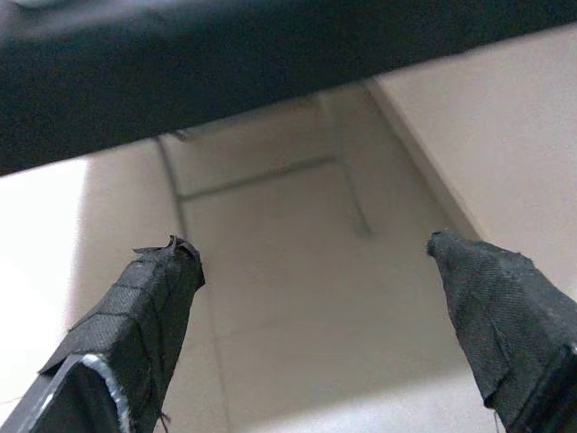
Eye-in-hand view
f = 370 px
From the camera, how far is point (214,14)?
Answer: 11.3 in
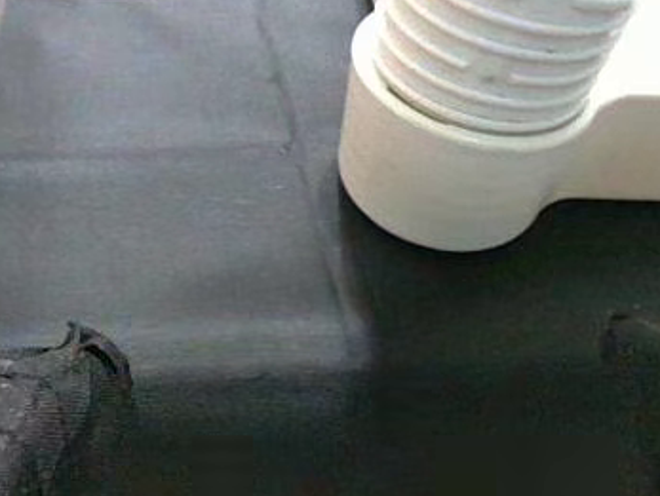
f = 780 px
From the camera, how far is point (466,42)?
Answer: 6.2 in
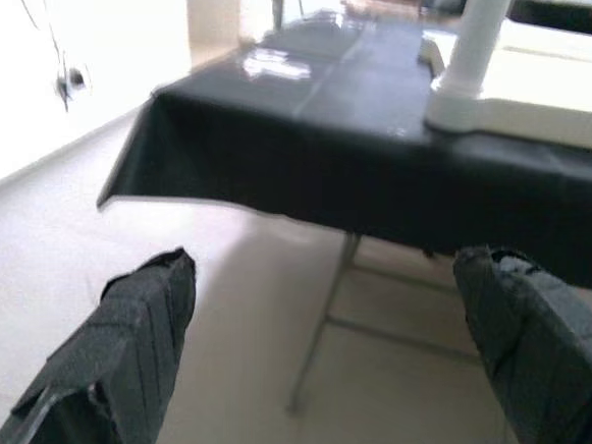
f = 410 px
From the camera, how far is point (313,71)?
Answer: 19.8 in
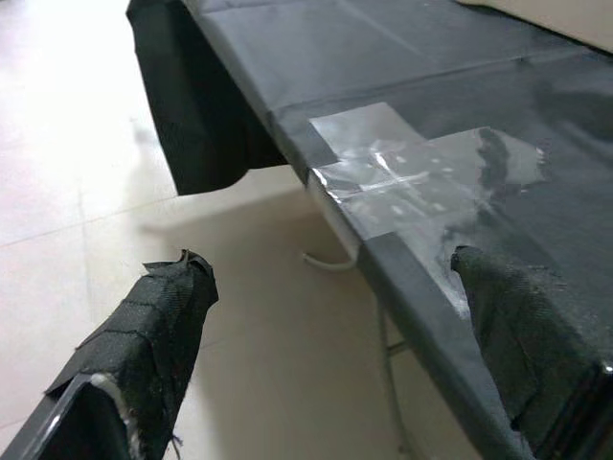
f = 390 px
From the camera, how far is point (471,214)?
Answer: 6.7 in
